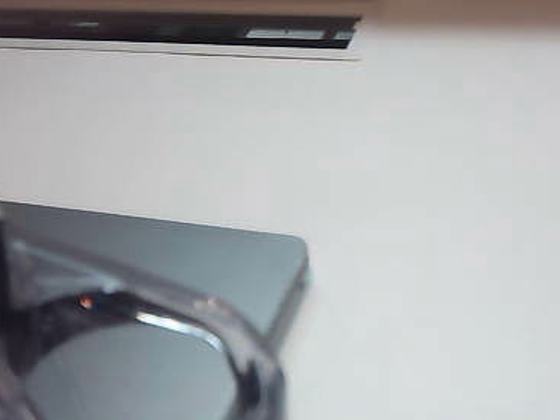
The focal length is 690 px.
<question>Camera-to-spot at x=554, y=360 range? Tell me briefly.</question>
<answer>Estimated at 10.4 inches.</answer>
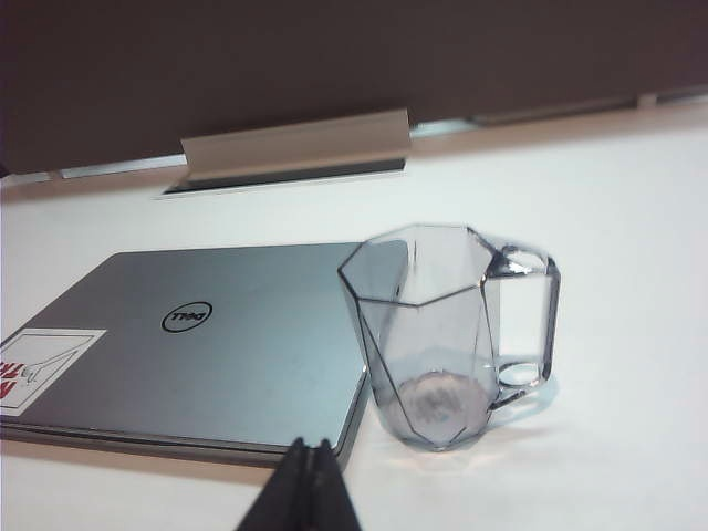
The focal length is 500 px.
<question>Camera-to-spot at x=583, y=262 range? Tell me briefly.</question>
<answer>Estimated at 16.0 inches.</answer>
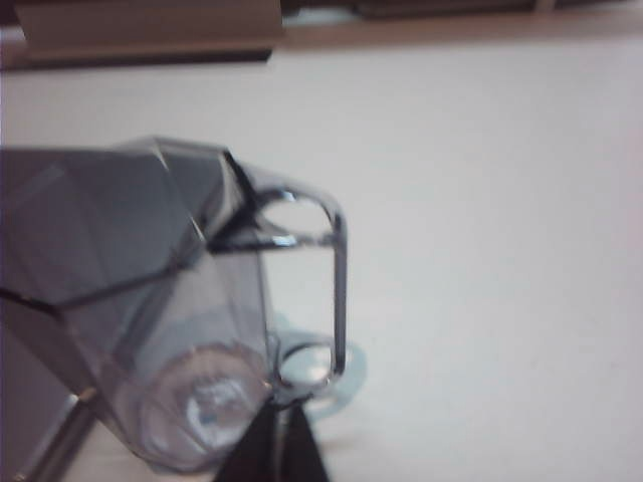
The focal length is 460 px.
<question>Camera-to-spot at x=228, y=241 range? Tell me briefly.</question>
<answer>Estimated at 4.7 inches.</answer>
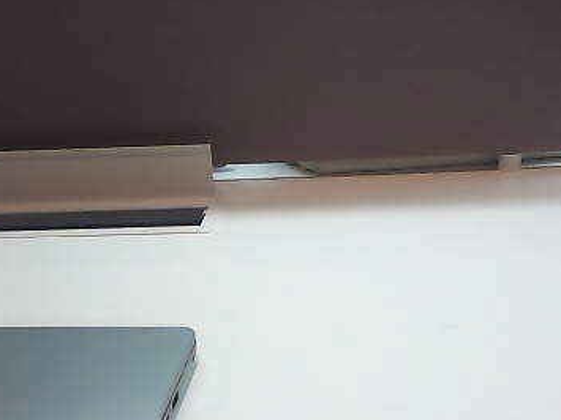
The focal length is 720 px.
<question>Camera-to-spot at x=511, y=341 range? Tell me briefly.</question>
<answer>Estimated at 18.1 inches.</answer>
